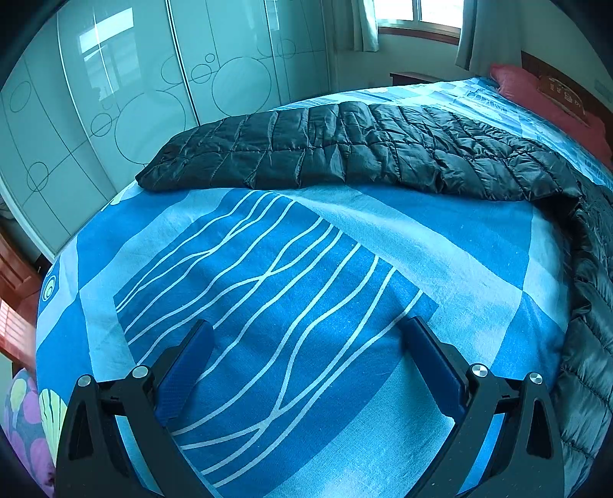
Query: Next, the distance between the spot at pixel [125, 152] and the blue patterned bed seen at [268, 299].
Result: The distance is about 66.4 inches.
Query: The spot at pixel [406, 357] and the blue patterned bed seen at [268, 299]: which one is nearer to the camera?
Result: It's the spot at pixel [406, 357].
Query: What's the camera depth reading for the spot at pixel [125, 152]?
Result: Its depth is about 41.8 inches.
